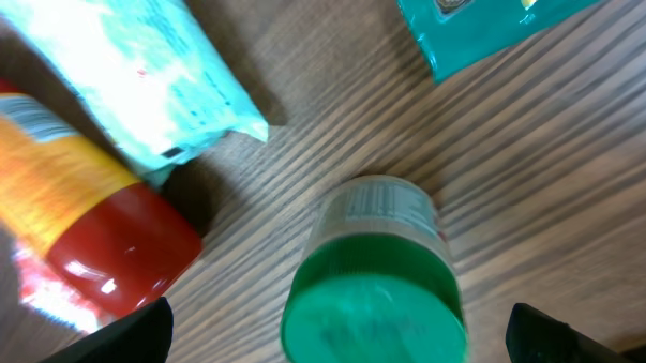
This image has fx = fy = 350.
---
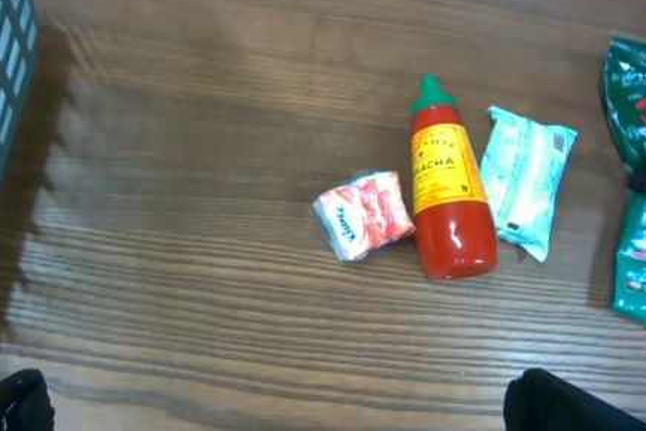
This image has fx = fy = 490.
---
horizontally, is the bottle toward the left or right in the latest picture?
right

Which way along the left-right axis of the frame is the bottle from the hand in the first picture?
left

